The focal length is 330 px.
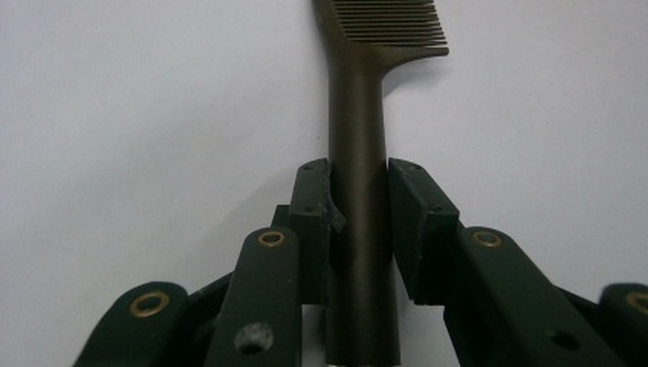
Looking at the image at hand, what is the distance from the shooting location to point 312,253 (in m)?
0.076

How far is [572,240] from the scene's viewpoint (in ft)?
0.359

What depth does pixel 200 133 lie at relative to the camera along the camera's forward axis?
0.125m

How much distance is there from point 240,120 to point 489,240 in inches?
3.74

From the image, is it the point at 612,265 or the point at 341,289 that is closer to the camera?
the point at 341,289

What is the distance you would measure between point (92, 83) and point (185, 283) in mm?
93

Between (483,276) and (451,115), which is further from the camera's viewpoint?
(451,115)

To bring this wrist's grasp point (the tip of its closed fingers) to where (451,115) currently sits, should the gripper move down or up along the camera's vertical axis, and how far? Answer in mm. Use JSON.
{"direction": "up", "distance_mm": 33}

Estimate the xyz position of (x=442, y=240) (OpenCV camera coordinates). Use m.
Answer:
(0.027, 0.013, 0.074)

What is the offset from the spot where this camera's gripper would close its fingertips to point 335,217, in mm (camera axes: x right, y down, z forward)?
(-7, 3, -25)

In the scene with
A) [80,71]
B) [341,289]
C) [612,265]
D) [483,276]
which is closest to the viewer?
[483,276]

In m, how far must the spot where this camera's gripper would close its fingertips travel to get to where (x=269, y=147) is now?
0.038

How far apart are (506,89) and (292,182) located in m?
0.094

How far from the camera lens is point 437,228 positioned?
73 mm

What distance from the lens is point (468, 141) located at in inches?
4.86

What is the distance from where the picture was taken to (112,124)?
127 millimetres

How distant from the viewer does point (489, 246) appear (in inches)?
2.67

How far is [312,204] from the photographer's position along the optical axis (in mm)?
77

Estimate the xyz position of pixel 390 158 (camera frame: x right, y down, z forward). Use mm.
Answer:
(20, -7, 97)

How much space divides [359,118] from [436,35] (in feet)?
0.170

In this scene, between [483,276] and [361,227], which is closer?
[483,276]

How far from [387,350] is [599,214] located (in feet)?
0.304

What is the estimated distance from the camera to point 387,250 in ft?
0.287

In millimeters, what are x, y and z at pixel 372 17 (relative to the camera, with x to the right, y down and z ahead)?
(19, -64, 128)

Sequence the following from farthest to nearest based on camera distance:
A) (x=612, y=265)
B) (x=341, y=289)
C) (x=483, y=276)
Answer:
1. (x=612, y=265)
2. (x=341, y=289)
3. (x=483, y=276)

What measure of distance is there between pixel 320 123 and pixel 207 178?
0.152 feet

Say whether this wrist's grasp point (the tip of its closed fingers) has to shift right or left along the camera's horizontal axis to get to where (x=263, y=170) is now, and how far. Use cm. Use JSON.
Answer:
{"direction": "left", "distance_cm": 3.2}
